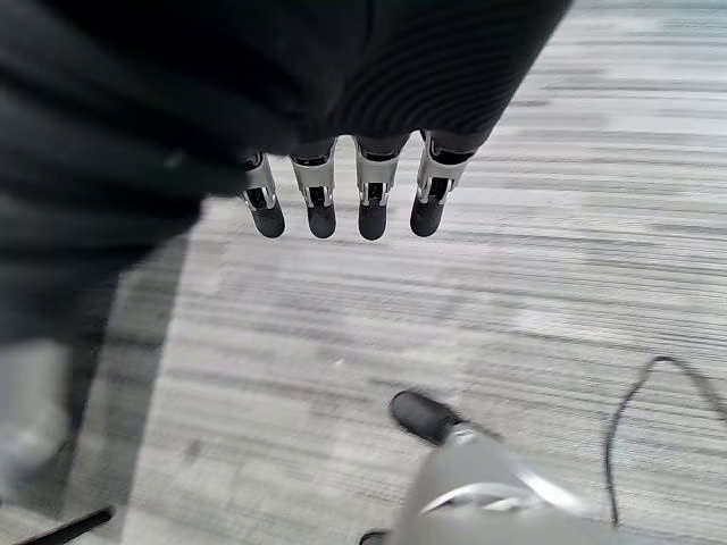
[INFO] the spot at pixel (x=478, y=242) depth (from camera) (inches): 23.9
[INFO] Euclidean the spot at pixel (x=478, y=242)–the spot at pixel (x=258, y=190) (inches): 21.1
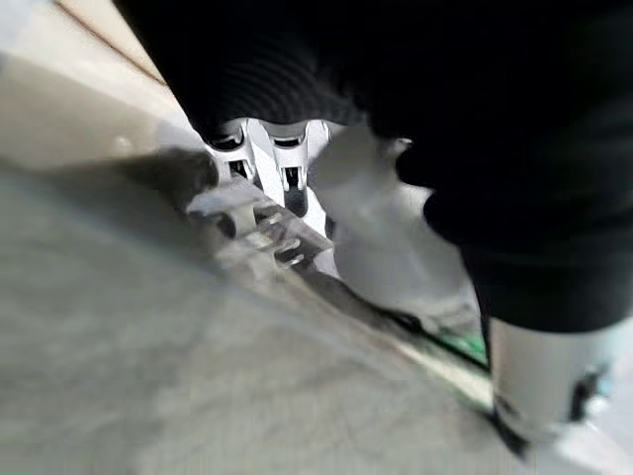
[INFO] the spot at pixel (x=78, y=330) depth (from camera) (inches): 3.2
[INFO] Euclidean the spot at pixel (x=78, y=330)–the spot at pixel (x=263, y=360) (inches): 2.1
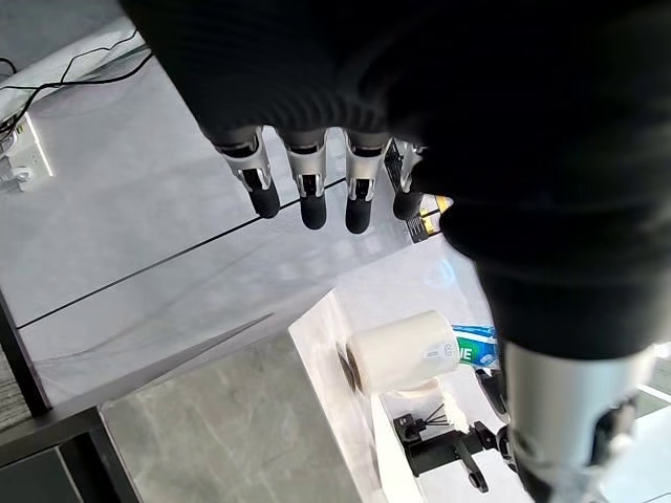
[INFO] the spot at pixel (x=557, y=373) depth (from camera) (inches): 2.5
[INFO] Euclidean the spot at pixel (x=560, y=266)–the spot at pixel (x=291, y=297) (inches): 25.1
